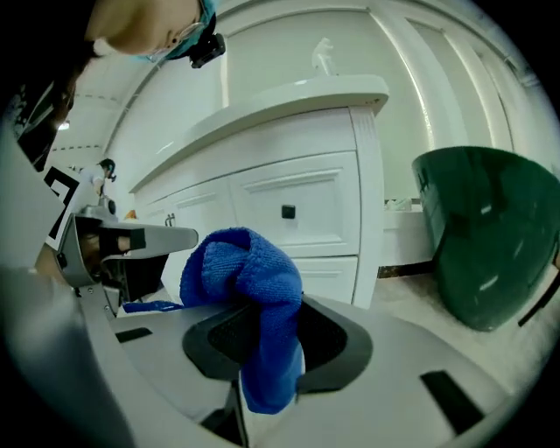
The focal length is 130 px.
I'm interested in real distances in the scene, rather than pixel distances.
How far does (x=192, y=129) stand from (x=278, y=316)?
0.416 metres

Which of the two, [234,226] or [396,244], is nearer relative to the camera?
[234,226]

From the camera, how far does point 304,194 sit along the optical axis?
0.277m

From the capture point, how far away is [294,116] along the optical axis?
0.752ft

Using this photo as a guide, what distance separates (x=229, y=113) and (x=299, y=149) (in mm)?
173

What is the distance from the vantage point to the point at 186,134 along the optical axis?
0.259 m

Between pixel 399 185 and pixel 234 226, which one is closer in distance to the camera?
pixel 234 226

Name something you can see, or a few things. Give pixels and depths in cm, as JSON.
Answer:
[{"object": "blue cloth", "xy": [241, 271], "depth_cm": 7.8}]

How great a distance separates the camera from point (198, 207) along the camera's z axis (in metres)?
0.365

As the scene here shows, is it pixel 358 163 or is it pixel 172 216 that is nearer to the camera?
pixel 358 163

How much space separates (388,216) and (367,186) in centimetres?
62.6

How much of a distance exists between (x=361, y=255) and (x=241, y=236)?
11.44 inches

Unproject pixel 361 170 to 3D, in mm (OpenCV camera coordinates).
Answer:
(165, -117, 227)

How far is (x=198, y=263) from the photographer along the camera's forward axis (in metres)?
0.094

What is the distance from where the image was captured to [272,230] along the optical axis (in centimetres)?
32.2

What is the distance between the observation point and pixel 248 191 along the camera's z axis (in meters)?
0.303

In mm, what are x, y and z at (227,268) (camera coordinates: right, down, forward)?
(-32, 24, 77)

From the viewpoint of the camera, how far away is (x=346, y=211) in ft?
0.858
